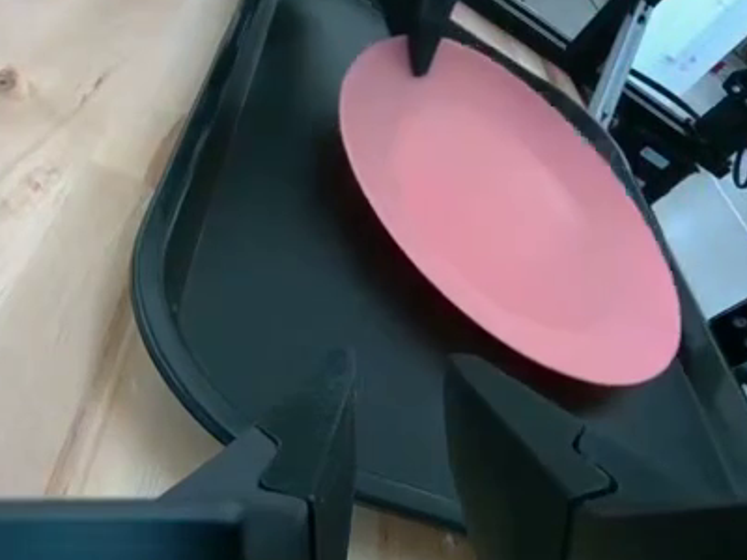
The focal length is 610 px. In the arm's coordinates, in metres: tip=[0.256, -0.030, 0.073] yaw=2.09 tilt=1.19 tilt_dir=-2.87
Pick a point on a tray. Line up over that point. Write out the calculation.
Tray: pixel (277, 280)
Going straight down, the gripper lands at: (234, 516)
Error right in the image ~ 0.003 m
Error up in the image ~ 0.080 m
Image right, in the arm's axes = (cos(yaw), sin(yaw)) = (cos(2.09), sin(2.09)) = (-0.496, 0.868)
Image up, in the arm's axes = (-sin(yaw), cos(yaw)) = (-0.868, -0.496)
Move = error right * image right + error up * image up = 0.003 * (-0.496, 0.868) + 0.080 * (-0.868, -0.496) = (-0.071, -0.037) m
Target = tip + move = (0.256, -0.030) + (-0.071, -0.037) = (0.185, -0.067) m
Distance to move = sqrt((-0.071)**2 + (-0.037)**2) = 0.080 m
Lined up before the move (within 0.02 m)? 0.080 >= 0.02, so no
